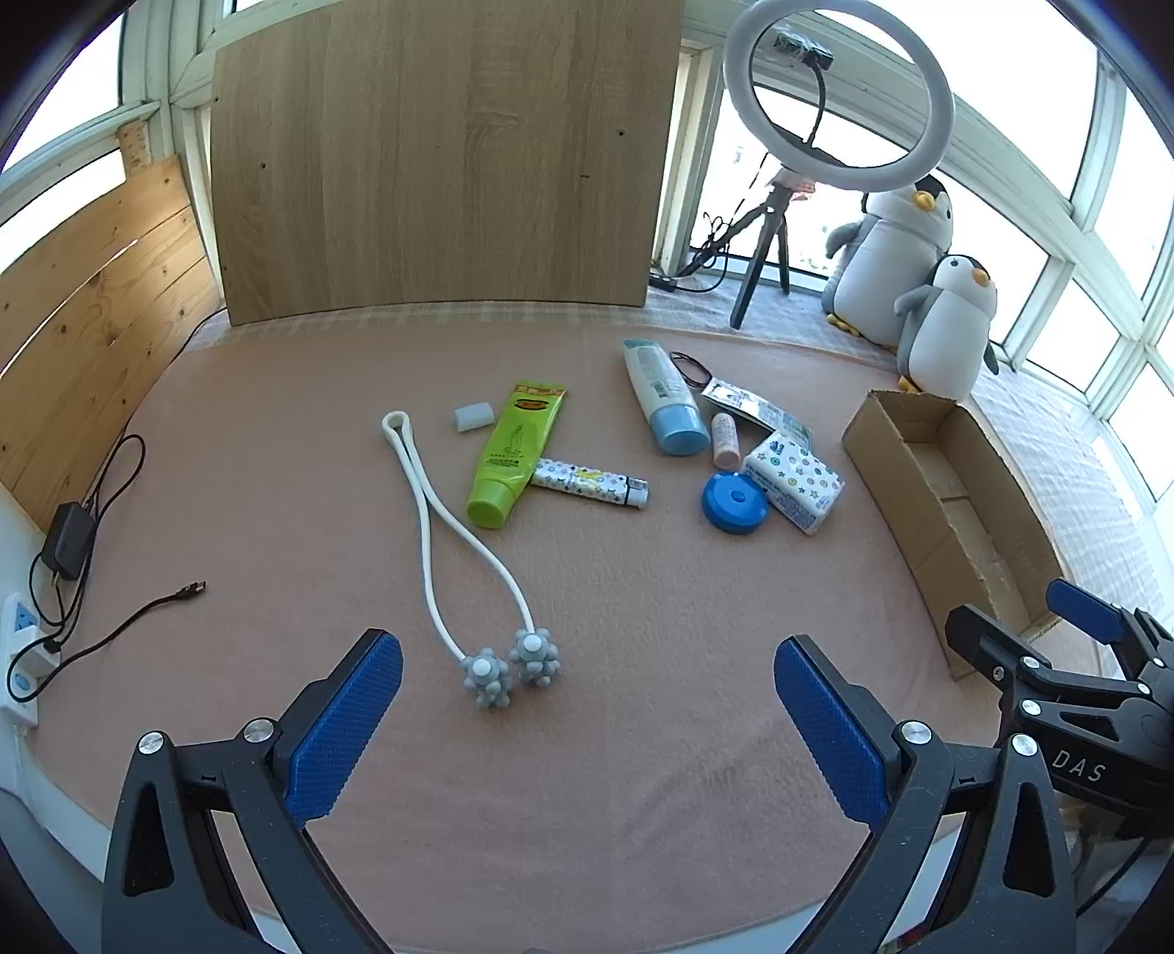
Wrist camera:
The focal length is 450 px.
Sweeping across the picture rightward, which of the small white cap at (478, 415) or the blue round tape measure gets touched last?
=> the blue round tape measure
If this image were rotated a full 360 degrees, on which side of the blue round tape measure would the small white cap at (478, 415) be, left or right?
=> left
